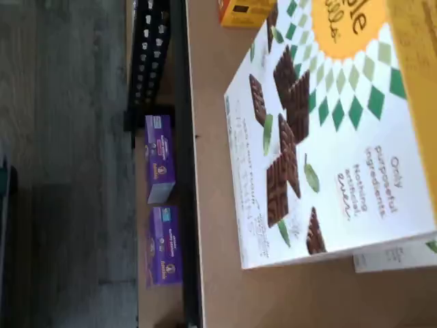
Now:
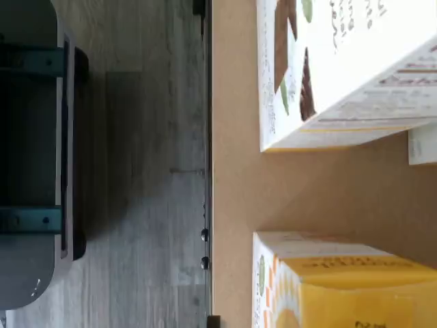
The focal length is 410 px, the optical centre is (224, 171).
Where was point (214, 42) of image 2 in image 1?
[199, 179]
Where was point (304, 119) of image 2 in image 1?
[311, 253]
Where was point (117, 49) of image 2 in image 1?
[46, 162]
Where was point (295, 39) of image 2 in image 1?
[298, 197]
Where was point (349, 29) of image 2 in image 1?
[363, 210]
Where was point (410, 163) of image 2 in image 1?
[357, 271]
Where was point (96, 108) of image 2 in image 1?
[20, 221]
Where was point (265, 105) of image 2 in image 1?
[252, 232]
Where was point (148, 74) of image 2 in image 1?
[78, 185]
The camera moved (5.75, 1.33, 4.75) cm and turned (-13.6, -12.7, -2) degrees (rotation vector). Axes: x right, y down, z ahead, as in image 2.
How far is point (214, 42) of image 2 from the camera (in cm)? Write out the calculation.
Match in image 1: (199, 179)
Lens distortion: small
With the camera's turn undone = (199, 179) rotated by (13.6, 12.7, 2) degrees = (293, 80)
Parallax in x = 293 − 214 = 79 px
Pixels from centre = 293 − 224 = 69 px
Depth = (focal length × move right − pixels from centre × move ahead) / parallax = (410 × 5.75 − 69 × 4.75) / 79 = (2357.5 − 327.75) / 79 = 2029.75 / 79 = 25.7 cm
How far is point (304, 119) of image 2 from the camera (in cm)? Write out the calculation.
Match in image 1: (311, 253)
Lens distortion: small
With the camera's turn undone = (311, 253) rotated by (13.6, 12.7, 2) degrees = (408, 161)
Parallax in x = 408 − 304 = 104 px
Pixels from centre = 408 − 224 = 184 px
Depth = (focal length × move right − pixels from centre × move ahead) / parallax = (410 × 5.75 − 184 × 4.75) / 104 = (2357.5 − 874) / 104 = 1483.5 / 104 = 14.3 cm
